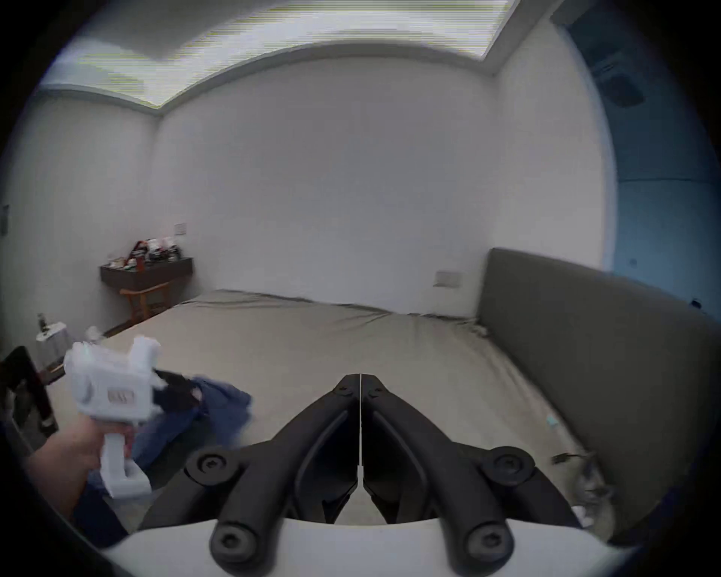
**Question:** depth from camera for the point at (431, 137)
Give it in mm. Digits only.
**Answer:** 1081

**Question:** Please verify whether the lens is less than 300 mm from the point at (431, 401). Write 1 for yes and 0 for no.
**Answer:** 0

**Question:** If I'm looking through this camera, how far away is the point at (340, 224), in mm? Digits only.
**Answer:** 1295

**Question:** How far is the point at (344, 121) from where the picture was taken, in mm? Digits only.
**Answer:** 1112

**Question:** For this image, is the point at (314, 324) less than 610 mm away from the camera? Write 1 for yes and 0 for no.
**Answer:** 0

